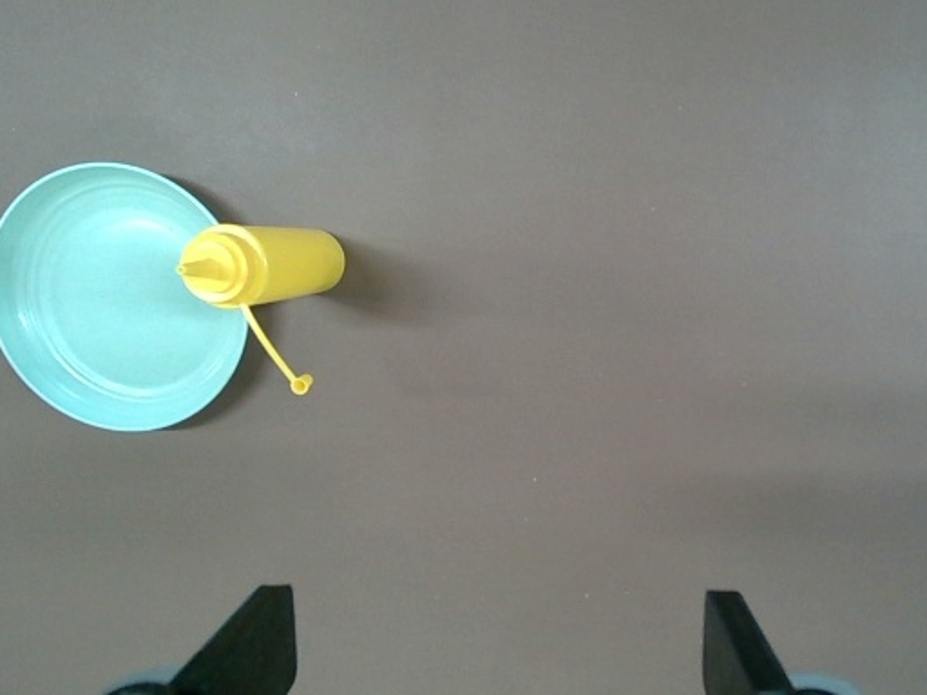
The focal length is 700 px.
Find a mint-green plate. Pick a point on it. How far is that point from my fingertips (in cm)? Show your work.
Where the fingertips would meet: pixel (505, 605), depth ≈ 16.4 cm
Mint-green plate: pixel (98, 324), depth ≈ 53.5 cm
Forward = object depth - fingertip depth = 53.5 - 16.4 = 37.1 cm
Right of the fingertips ≈ -33.8 cm
Down from the fingertips ≈ -8.0 cm
Total distance = √(forward² + right² + down²) = √(37.1² + (-33.8)² + (-8.0)²) = 50.8 cm
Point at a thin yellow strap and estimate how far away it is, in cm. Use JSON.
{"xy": [299, 382], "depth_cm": 42.0}
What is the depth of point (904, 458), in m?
0.53
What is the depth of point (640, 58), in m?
0.49
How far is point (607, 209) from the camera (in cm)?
50.9
